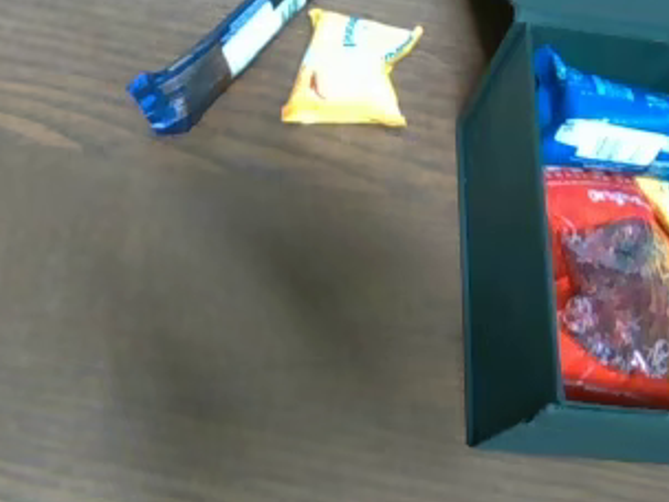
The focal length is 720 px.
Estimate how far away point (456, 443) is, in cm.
33.1
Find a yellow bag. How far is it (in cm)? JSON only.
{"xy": [344, 95], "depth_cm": 36.5}
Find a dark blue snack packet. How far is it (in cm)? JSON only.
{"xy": [172, 91], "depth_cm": 35.4}
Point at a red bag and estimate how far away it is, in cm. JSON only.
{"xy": [628, 326], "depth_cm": 31.2}
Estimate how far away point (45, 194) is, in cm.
35.6
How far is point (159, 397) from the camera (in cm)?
32.6
